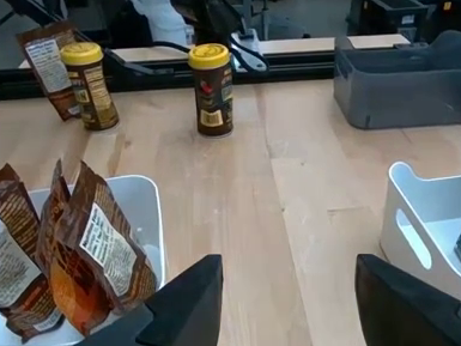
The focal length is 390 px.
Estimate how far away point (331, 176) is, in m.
0.452
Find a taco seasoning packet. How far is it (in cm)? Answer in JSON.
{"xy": [95, 225], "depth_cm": 25.2}
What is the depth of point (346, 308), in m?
0.323
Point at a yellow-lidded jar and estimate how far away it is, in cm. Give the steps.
Position in the image: (80, 53)
Opposite edges: (78, 42), (100, 130)
Size in the image = sqrt((100 - 78)^2 + (130 - 42)^2) = 91 px
Real size: about 11.2 cm
Distance = focal length * real size / size in the image = 390 * 11.2 / 91 = 48.0 cm
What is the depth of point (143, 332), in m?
0.063
